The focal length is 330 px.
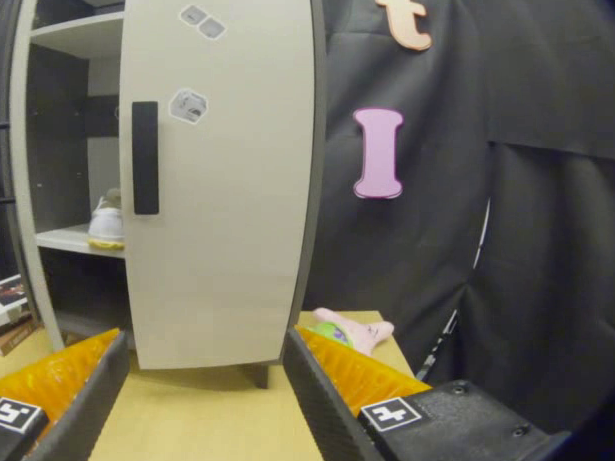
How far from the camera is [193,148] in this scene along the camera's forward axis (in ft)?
1.143

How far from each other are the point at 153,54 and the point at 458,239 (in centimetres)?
112.4

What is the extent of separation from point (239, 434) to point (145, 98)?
0.622 m

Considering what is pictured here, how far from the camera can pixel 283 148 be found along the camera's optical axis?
1.290ft

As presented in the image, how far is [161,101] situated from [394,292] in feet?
3.464

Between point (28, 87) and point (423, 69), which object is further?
point (423, 69)

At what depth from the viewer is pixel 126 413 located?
43.2 centimetres

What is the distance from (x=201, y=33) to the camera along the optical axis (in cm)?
30.0

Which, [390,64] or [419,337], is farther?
[419,337]

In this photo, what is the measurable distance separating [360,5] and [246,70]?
867 mm

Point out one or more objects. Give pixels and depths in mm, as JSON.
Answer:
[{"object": "cabinet", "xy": [167, 134], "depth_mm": 329}, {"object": "table", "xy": [198, 445], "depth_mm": 412}]

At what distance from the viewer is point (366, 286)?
111.9 cm

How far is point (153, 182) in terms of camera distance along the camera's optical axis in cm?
33.0

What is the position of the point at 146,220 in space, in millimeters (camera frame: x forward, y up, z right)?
(352, 13, -194)

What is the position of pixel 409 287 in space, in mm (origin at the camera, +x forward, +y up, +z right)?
(1141, -236, 394)

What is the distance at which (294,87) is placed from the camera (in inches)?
14.61

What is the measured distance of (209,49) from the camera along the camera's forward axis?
31.2cm

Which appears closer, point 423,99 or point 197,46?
point 197,46
